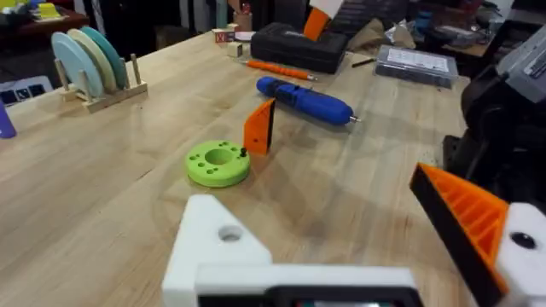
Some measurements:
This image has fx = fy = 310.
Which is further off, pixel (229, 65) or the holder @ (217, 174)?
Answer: pixel (229, 65)
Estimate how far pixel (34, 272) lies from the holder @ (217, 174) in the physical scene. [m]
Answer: 0.210 m
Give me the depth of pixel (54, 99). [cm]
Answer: 57.4 cm
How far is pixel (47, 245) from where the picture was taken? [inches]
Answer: 12.7 in
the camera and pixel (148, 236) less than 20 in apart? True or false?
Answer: true
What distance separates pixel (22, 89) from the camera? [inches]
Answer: 55.6 in
